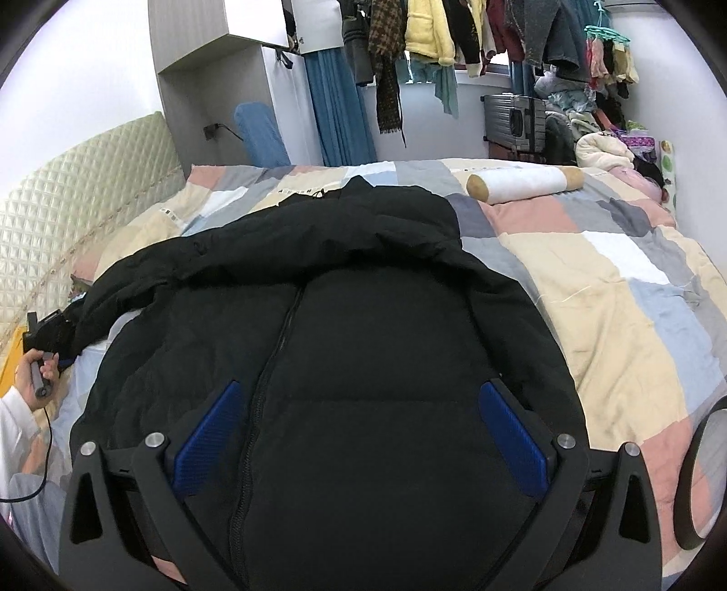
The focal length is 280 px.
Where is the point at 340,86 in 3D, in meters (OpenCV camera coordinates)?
(-0.147, -1.649, 1.702)

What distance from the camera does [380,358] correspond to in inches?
9.33

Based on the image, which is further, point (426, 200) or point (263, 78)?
point (263, 78)

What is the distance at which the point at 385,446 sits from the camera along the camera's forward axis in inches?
6.77

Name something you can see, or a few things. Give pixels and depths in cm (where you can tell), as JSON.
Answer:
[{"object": "large black puffer jacket", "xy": [363, 345], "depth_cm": 25.1}, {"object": "patchwork quilt", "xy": [636, 291]}, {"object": "white bolster", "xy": [527, 183], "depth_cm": 52.4}, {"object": "quilted headboard", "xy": [82, 191]}]

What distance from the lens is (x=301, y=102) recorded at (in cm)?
157.5

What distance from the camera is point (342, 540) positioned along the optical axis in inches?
4.73

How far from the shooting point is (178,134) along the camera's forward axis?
1.042 meters

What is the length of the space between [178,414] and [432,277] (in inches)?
12.13

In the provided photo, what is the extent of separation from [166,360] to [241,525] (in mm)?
223

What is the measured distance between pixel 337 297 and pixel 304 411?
0.474ft

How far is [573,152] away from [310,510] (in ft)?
6.972

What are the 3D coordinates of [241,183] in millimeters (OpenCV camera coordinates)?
(-465, -460, 968)

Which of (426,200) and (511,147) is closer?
(426,200)

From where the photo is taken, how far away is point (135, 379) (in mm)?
246

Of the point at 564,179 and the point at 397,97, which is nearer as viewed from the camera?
the point at 564,179

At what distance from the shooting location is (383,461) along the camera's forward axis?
6.43 inches

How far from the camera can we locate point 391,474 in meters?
0.155
